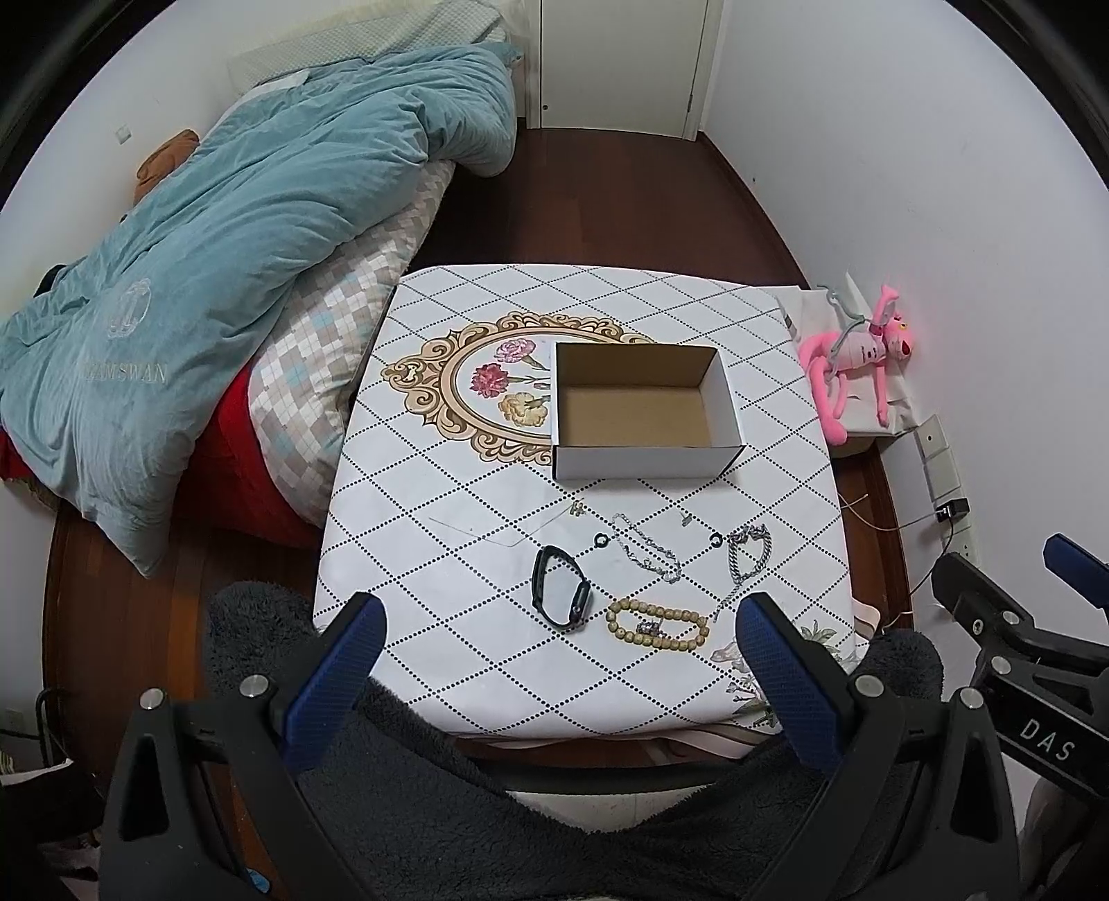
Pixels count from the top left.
> So how far away from us is the pink plush toy in this picture?
(A) 708 millimeters (B) 1288 millimeters
(A) 708 millimeters
> Roughly how long would you say the cardboard box is?
(A) 412 millimeters (B) 194 millimeters
(B) 194 millimeters
> How far does the camera sit from the cardboard box?
(A) 221 millimeters (B) 460 millimeters
(B) 460 millimeters
> If you stretched a string from the cardboard box at (x=633, y=411) straight to the pink plush toy at (x=887, y=336), how long would it be?
(A) 740 millimeters (B) 2253 millimeters (C) 1291 millimeters
(A) 740 millimeters
